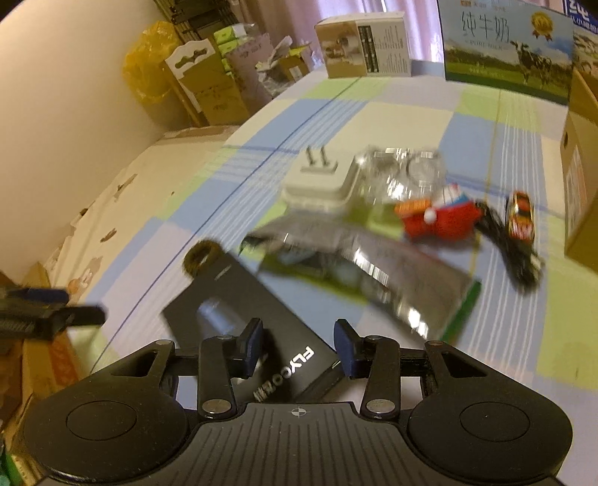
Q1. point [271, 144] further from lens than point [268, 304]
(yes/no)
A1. Yes

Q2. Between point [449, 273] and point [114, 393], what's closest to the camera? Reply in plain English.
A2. In the comparison between point [449, 273] and point [114, 393], the closer to the camera is point [114, 393].

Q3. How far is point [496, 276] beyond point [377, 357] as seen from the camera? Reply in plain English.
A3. The difference in camera distance, point [496, 276] minus point [377, 357], is 4.2 inches.

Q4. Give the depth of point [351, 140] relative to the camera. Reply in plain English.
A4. From where the picture was taken, point [351, 140] is about 13.8 inches away.

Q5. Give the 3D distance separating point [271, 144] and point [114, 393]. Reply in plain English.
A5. From point [271, 144] to point [114, 393] it is 15.9 inches.

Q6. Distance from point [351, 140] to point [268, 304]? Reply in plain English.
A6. The distance of point [268, 304] from point [351, 140] is about 10.7 inches.

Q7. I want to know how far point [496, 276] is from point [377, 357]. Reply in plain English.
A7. The actual distance between point [496, 276] and point [377, 357] is close to 6.8 inches.

